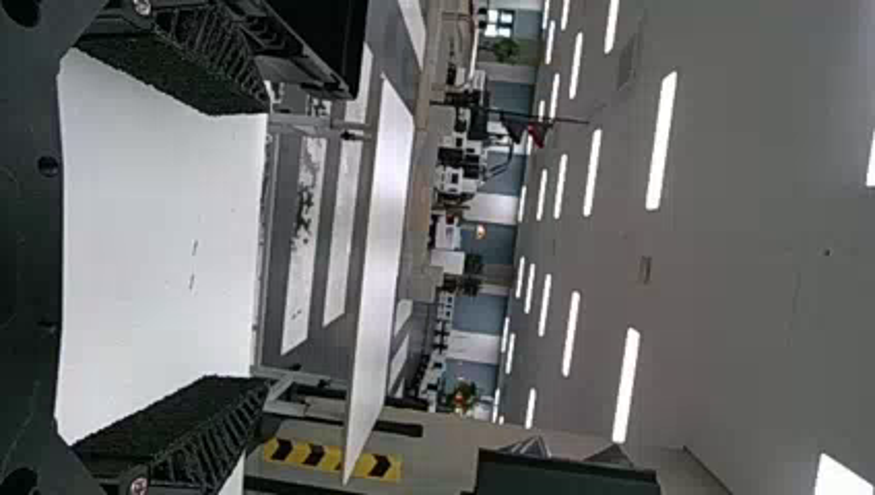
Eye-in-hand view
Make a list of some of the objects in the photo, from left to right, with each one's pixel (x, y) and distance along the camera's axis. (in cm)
1. white panel: [161, 196], 40.9 cm
2. yellow black striped sign: [325, 458], 251.7 cm
3. white panel: [341, 244], 355.2 cm
4. white panel: [395, 135], 143.8 cm
5. white panel: [479, 347], 1305.4 cm
6. white panel: [483, 207], 1250.5 cm
7. white ceiling light: [574, 308], 664.9 cm
8. white ceiling light: [595, 143], 665.5 cm
9. white ceiling light: [632, 341], 426.1 cm
10. white ceiling light: [669, 83], 414.6 cm

